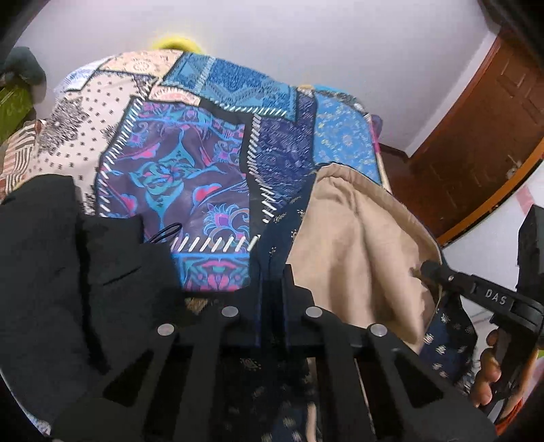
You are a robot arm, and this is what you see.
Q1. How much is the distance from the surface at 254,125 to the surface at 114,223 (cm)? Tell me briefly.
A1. 25 centimeters

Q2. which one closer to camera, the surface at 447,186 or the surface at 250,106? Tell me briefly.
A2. That would be the surface at 250,106.

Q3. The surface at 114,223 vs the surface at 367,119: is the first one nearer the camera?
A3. yes

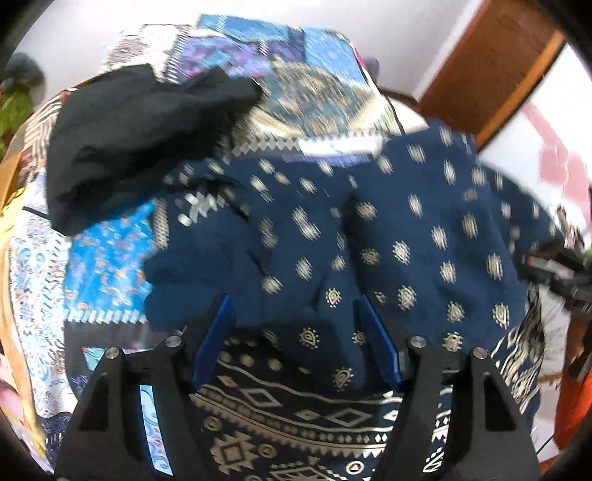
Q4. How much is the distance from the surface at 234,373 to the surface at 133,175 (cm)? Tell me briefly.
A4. 20 centimeters

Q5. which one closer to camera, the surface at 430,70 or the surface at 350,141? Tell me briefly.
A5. That would be the surface at 350,141.

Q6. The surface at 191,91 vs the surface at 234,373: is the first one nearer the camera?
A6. no

